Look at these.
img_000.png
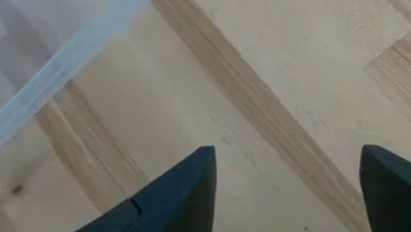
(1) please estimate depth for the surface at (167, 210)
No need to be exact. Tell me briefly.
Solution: Roughly 0.07 metres from the viewpoint.
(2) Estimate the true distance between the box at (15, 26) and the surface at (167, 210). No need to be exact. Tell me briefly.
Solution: Around 0.19 metres, point to point.
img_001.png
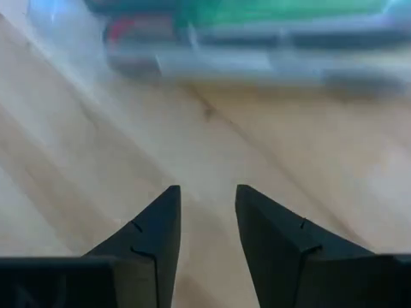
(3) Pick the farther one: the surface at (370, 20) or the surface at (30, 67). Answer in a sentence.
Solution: I'd go with the surface at (30, 67).
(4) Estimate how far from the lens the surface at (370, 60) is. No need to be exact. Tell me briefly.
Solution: Close to 0.15 metres.
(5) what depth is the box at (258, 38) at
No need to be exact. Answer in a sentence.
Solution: I'd estimate 0.16 metres.
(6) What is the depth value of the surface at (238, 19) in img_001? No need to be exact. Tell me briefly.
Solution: Somewhere near 0.16 metres.
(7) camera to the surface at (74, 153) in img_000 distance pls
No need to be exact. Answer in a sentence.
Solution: Its depth is about 0.20 metres.
